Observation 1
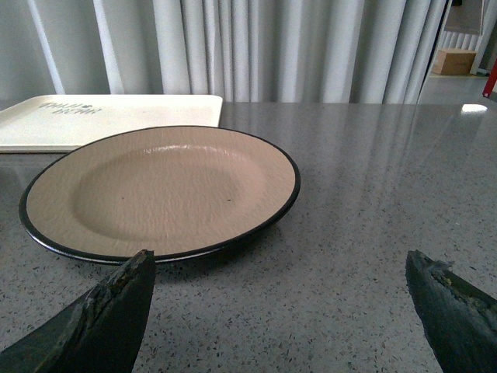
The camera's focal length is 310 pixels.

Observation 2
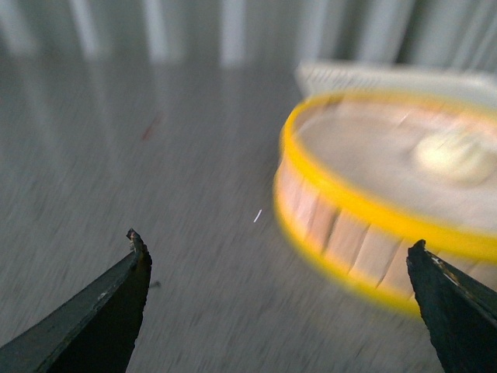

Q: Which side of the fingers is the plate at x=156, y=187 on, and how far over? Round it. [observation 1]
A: 0.10 m left.
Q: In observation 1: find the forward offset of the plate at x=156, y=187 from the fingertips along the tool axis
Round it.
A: ~0.18 m.
